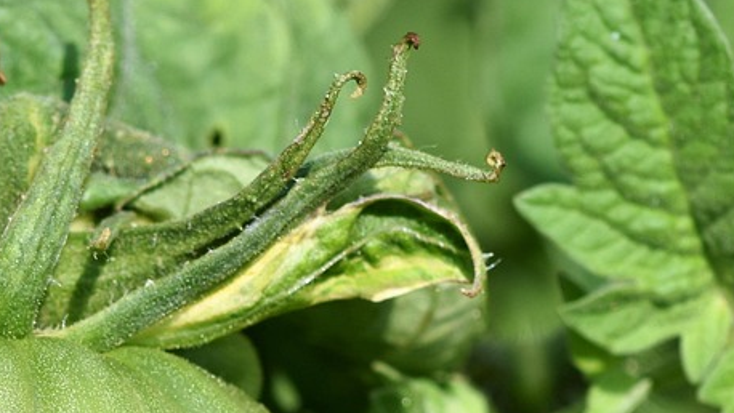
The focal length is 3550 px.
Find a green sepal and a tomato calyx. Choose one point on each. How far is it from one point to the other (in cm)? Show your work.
Green sepal: at (342, 260), depth ≈ 34.2 cm
Tomato calyx: at (63, 192), depth ≈ 33.5 cm
Difference across the image ≈ 2.8 cm
Depth difference = 34.2 - 33.5 = 0.7 cm
Straight-line distance = √(difference across the image² + depth difference²) = √(2.8² + 0.7²) = 2.9 cm
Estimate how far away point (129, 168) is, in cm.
36.0
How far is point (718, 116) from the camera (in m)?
0.359
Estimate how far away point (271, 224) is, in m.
0.334
